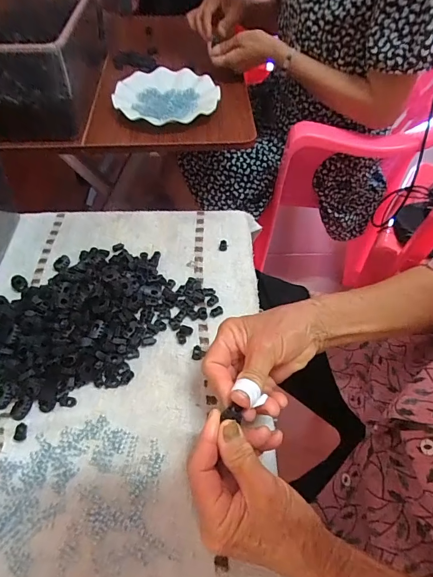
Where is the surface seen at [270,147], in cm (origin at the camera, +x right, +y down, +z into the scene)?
(11.6, -30.3, 79.1)

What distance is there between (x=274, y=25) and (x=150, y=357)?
69.7 centimetres

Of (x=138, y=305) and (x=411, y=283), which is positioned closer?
(x=411, y=283)

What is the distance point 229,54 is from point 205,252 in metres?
0.43

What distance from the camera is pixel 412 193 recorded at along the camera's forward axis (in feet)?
2.70

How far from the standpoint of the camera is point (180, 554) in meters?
0.29

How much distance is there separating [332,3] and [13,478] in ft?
2.58

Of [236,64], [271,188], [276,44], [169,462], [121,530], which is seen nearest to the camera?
[121,530]

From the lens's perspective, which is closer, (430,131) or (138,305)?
(138,305)

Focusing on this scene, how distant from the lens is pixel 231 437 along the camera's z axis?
0.29 metres

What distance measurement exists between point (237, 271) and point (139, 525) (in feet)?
0.94

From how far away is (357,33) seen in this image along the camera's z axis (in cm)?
61.0

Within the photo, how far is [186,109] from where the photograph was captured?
0.63m

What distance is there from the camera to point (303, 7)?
2.074 feet

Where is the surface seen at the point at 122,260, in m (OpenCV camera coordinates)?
(-0.120, -0.036, 0.467)

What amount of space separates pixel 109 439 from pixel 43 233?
0.31 meters

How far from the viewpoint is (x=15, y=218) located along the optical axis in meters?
0.52

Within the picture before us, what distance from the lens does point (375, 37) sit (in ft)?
1.89

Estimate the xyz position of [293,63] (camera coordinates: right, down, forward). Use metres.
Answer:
(0.137, -0.401, 0.656)

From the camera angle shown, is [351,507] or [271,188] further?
[271,188]

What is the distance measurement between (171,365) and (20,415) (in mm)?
151

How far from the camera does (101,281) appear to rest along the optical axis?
416mm

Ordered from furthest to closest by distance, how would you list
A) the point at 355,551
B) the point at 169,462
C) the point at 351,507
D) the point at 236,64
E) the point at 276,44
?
1. the point at 236,64
2. the point at 276,44
3. the point at 351,507
4. the point at 169,462
5. the point at 355,551
